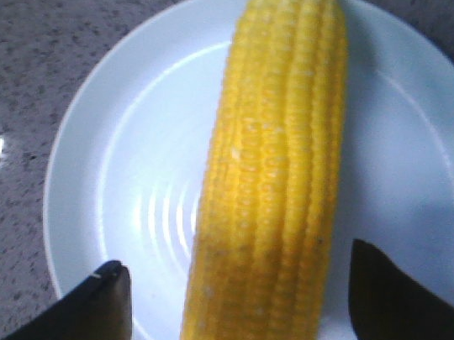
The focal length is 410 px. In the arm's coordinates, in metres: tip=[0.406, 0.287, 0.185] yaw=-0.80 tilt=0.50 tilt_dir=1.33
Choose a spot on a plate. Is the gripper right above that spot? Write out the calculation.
Plate: pixel (423, 182)
Spot straight below the gripper: (257, 278)
Offset right in the image ≈ 0.055 m
Offset up in the image ≈ 0.030 m
Image right, in the arm's axes = (cos(yaw), sin(yaw)) = (cos(-0.80), sin(-0.80)) = (0.697, -0.717)
Image up, in the arm's axes = (-sin(yaw), cos(yaw)) = (0.717, 0.697)
Move = offset right × image right + offset up × image up = 0.055 × (0.697, -0.717) + 0.030 × (0.717, 0.697) = (0.060, -0.019) m
Goal = tip + move = (0.406, 0.287) + (0.060, -0.019) = (0.466, 0.268) m
Distance to move = √(0.060² + (-0.019)²) = 0.063 m
Lined up (within 0.02 m)? 0.063 ≥ 0.02, so no
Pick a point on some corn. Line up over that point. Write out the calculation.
Corn: pixel (266, 213)
Spot straight below the gripper: (257, 278)
Offset right in the image ≈ 0.003 m
Offset up in the image ≈ 0.020 m
Image right, in the arm's axes = (cos(yaw), sin(yaw)) = (cos(-0.80), sin(-0.80)) = (0.697, -0.717)
Image up, in the arm's axes = (-sin(yaw), cos(yaw)) = (0.717, 0.697)
Move = offset right × image right + offset up × image up = 0.003 × (0.697, -0.717) + 0.020 × (0.717, 0.697) = (0.016, 0.012) m
Goal = tip + move = (0.406, 0.287) + (0.016, 0.012) = (0.422, 0.299) m
Distance to move = √(0.016² + 0.012²) = 0.02000 m
Lined up before the move (within 0.02 m)? 0.02000 ≥ 0.02, so no
